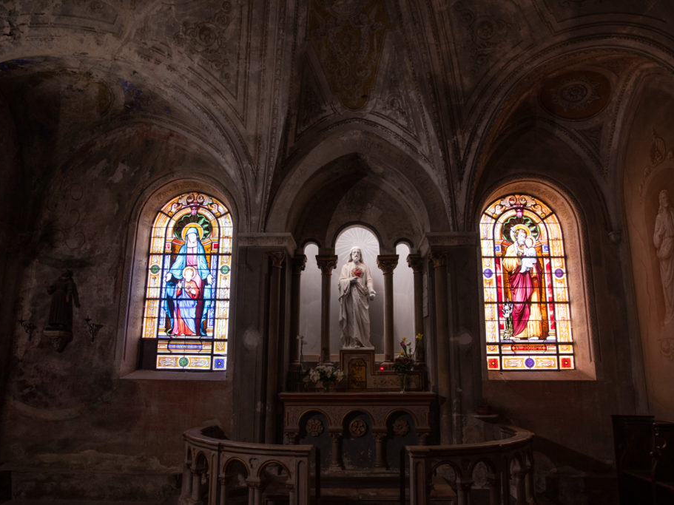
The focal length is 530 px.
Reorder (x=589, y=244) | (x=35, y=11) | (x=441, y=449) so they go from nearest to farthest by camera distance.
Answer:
(x=441, y=449)
(x=35, y=11)
(x=589, y=244)

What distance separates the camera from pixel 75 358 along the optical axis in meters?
9.52

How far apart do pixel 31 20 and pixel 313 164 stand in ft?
15.9

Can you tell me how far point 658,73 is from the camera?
318 inches

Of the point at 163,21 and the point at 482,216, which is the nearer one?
the point at 163,21

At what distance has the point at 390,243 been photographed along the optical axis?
34.3 feet

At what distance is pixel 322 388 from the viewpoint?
920 centimetres

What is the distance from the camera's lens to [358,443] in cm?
891

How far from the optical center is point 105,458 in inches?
359

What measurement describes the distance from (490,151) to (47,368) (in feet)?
29.1

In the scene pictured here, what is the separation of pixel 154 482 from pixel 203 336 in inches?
102

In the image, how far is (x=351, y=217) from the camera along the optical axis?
34.7 feet

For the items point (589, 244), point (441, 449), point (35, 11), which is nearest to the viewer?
point (441, 449)

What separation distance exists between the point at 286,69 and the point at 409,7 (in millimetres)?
2190

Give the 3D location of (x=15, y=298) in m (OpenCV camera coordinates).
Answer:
(-5.84, 0.83, 9.71)

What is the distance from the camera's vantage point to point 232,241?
1040 cm

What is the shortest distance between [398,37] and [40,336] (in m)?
8.15

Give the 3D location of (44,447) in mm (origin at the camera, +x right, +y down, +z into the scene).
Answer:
(-5030, 3354, 9162)

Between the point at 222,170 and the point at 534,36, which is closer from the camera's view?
the point at 534,36

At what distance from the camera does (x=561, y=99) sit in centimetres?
933

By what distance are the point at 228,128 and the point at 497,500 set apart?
7.06 meters

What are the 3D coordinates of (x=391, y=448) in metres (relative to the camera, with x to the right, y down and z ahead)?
(0.91, 3.30, 8.90)

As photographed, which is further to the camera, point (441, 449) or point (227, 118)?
point (227, 118)
